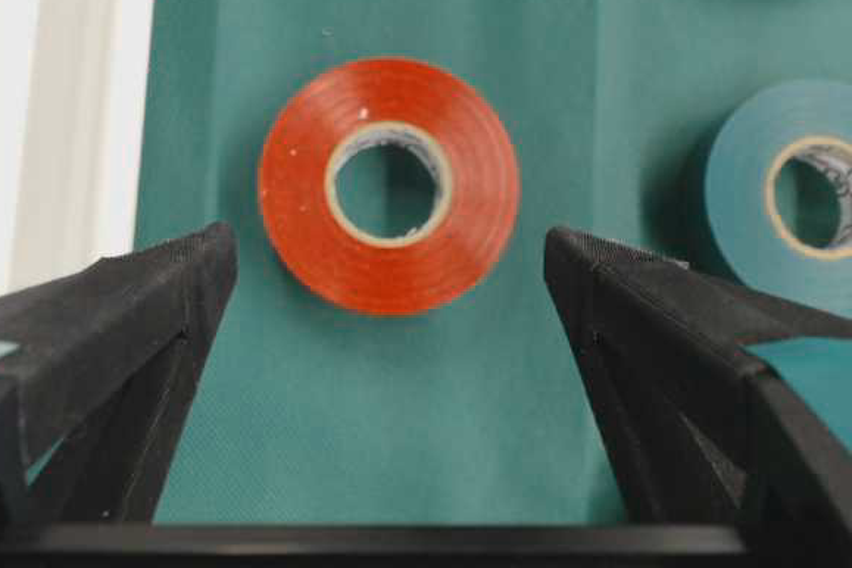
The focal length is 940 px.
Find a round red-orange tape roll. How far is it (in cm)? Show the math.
Pixel: (405, 103)
Endpoints: (258, 186), (518, 186)
Apparent size = 518 − 258 = 260 px
True size ≈ 7.5 cm
Depth = focal length × true size ÷ apparent size = 940 × 7.5 ÷ 260 = 27.1 cm
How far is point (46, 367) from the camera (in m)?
0.099
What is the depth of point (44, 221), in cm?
27.2
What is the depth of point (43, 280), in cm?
27.0
